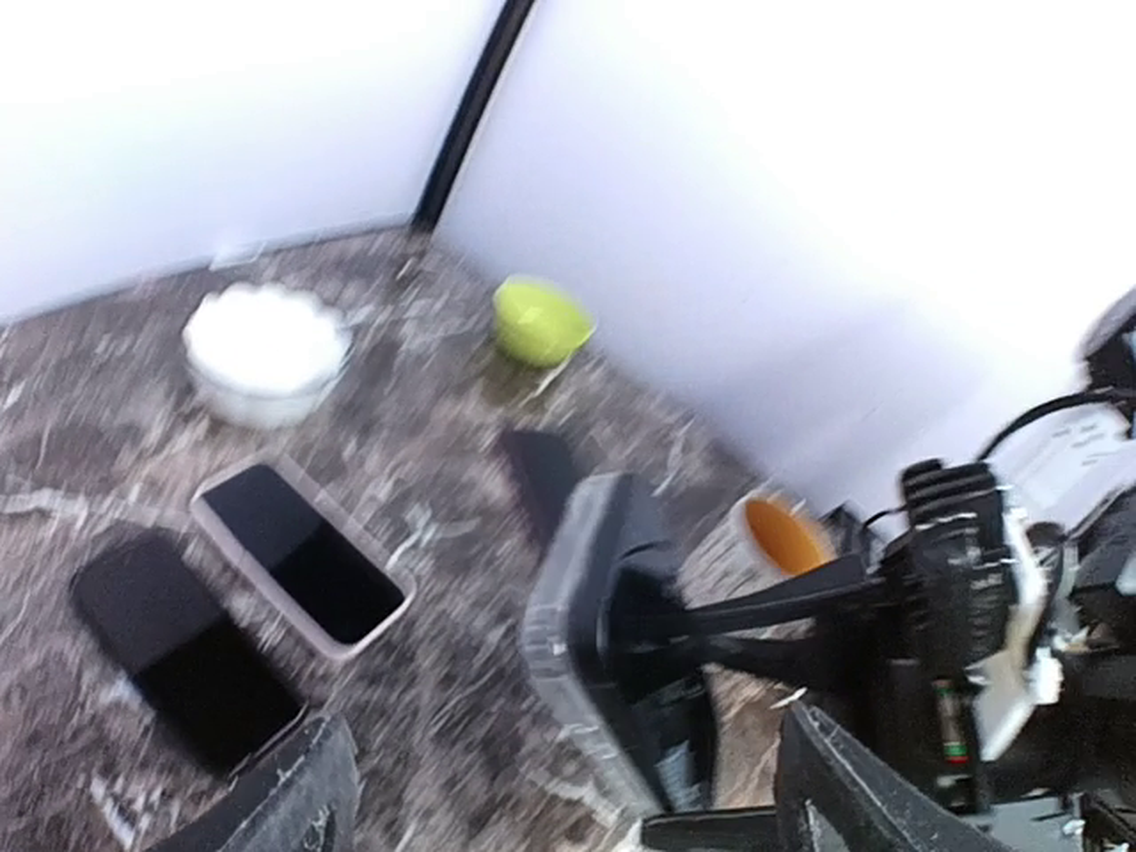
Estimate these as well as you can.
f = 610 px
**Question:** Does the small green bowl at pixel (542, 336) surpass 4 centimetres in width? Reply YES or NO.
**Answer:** YES

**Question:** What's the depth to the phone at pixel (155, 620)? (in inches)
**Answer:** 10.9 inches

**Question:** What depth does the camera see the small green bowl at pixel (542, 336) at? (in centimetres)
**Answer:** 62.2 centimetres

